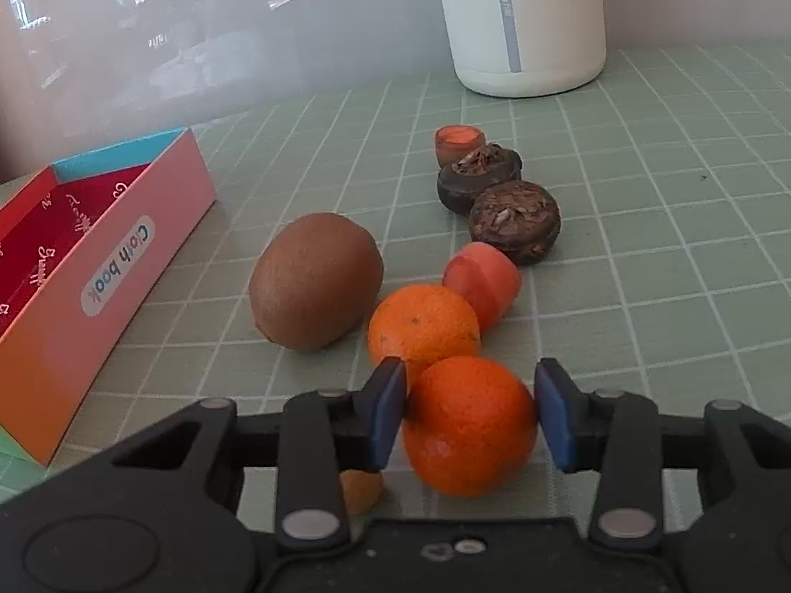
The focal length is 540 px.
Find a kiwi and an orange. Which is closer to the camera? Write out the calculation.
Kiwi: pixel (317, 279), depth ≈ 19.6 cm
Orange: pixel (469, 422), depth ≈ 11.5 cm
Comparison: 11.5 < 19.6
Answer: orange
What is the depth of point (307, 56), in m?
0.51
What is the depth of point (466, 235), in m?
0.27
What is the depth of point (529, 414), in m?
0.12
